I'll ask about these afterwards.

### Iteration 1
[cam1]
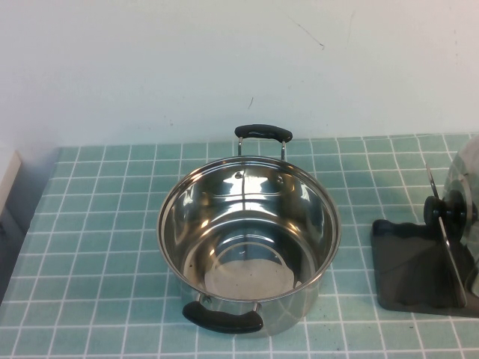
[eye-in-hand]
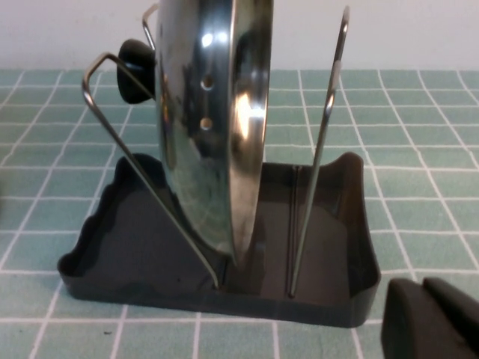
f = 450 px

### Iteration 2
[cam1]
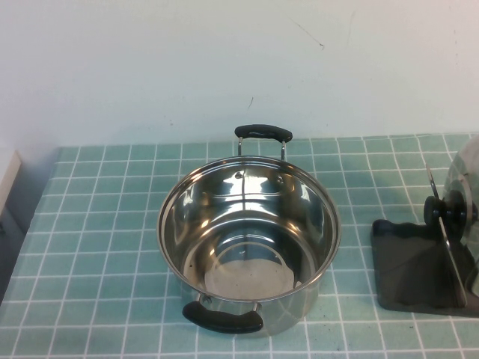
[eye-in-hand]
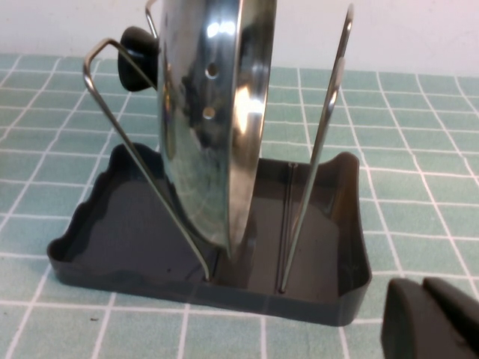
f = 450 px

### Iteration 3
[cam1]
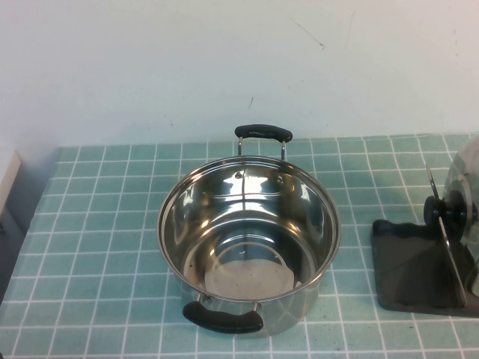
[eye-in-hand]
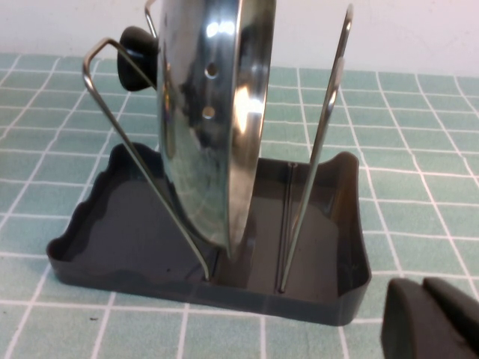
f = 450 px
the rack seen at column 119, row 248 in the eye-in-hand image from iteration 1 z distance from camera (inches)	14.3
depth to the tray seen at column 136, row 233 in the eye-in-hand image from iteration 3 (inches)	14.3
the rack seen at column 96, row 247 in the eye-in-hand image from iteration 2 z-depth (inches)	13.8
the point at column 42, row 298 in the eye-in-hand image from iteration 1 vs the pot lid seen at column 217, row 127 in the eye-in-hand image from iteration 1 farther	point at column 42, row 298 in the eye-in-hand image from iteration 1
